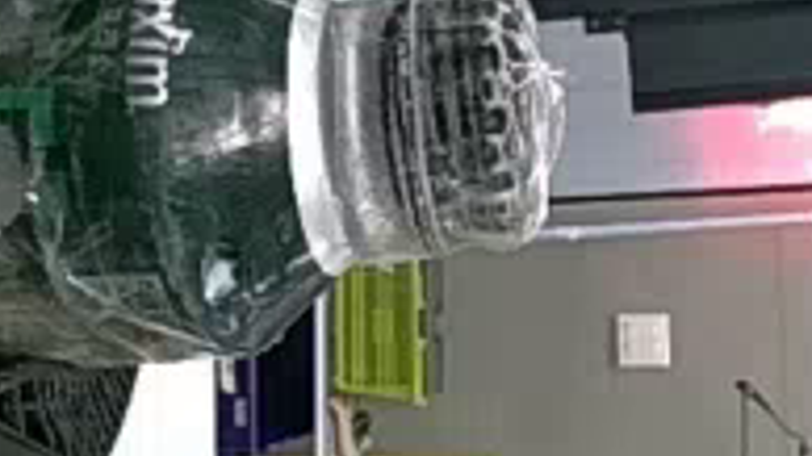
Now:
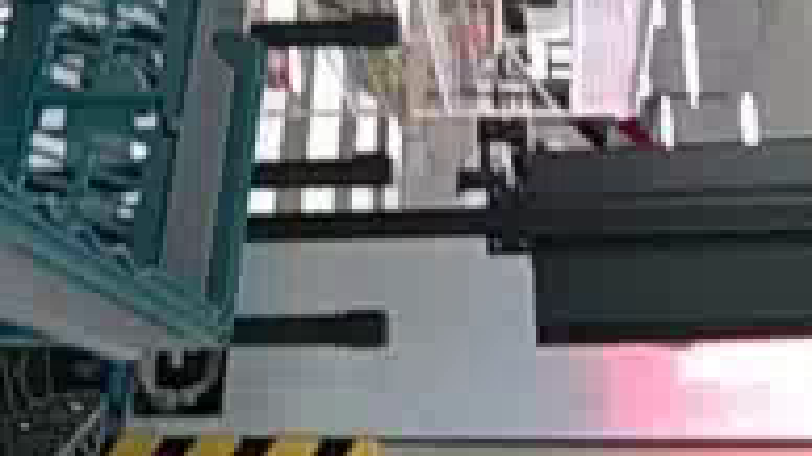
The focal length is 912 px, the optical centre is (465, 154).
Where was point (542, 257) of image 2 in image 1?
[635, 32]
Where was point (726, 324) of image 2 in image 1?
out of view
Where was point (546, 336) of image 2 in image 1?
[641, 104]
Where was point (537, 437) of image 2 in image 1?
[629, 192]
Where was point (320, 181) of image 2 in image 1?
out of view
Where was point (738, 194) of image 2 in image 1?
out of view
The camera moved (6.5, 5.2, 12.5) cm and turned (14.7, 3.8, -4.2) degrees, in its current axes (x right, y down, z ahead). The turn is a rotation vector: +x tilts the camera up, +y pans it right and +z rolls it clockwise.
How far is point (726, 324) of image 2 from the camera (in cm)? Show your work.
Match in image 1: out of view, so can't triangulate
Estimated depth ≈ 146.9 cm
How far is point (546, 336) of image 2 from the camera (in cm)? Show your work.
Match in image 1: (641, 104)
Lens distortion: small
Without the rotation = (641, 104) rotated by (-14.7, -3.8, 4.2) degrees = (576, 351)
Parallax in x = 576 - 546 = 30 px
Pixels from centre = 576 - 465 = 111 px
Depth = (focal length * move right - pixels from centre * move ahead) / parallax = (912 * 6.5 - 111 * 12.5) / 30 = (5928 - 1387.5) / 30 = 4540.5 / 30 = 151.3 cm
